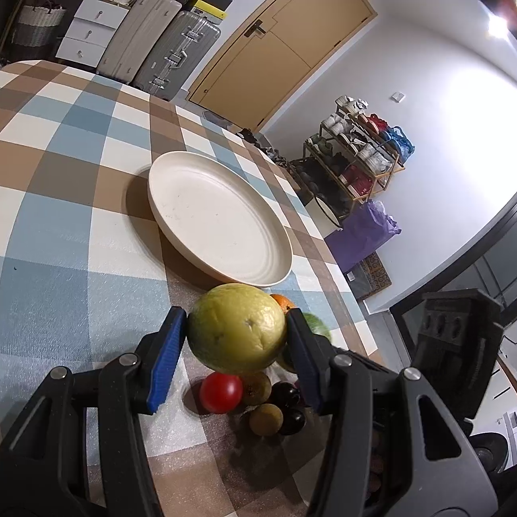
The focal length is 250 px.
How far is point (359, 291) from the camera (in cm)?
155.1
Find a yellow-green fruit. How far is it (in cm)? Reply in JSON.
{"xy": [236, 327], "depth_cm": 9.8}
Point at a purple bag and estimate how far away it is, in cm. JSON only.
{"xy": [369, 227], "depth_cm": 137.5}
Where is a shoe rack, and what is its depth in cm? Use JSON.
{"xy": [366, 135], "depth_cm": 156.4}
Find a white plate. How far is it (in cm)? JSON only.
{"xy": [214, 218], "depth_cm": 30.1}
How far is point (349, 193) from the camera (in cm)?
154.5
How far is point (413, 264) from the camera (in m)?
1.374
